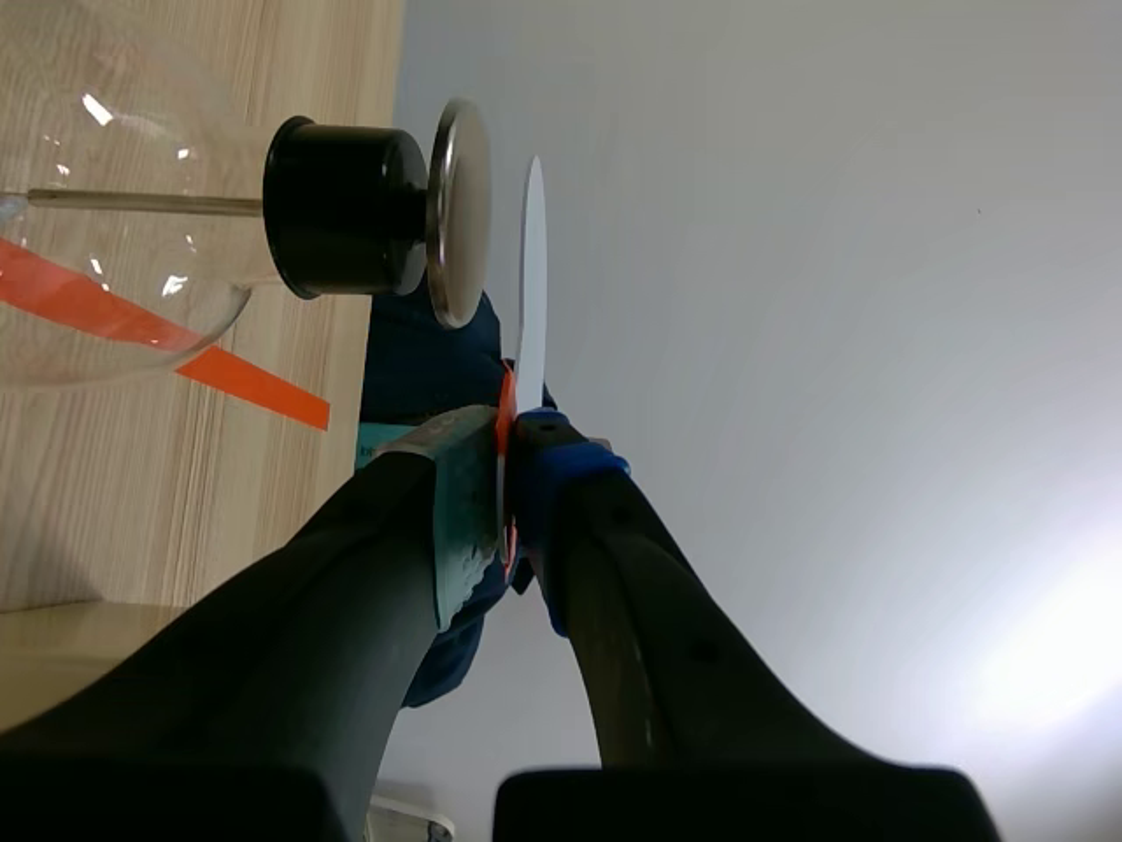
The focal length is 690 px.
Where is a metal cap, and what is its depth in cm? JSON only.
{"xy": [458, 211], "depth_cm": 13.8}
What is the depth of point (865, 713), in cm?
152.8
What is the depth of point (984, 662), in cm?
138.4
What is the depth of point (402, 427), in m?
0.599
